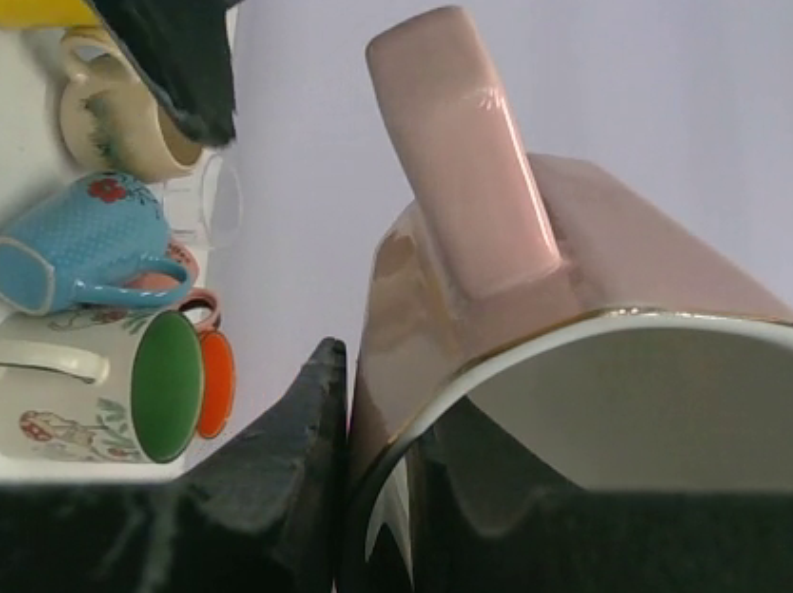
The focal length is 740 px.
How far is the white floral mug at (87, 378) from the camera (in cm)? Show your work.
True size ≈ 9.7 cm
Edges: (87, 308), (87, 460)
Size in the image = 460 - 308 = 152 px
Depth = focal length × true size / size in the image = 740 × 9.7 / 152 = 47.2 cm
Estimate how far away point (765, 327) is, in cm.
8.7
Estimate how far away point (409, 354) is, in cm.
10.4
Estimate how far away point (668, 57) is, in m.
0.80
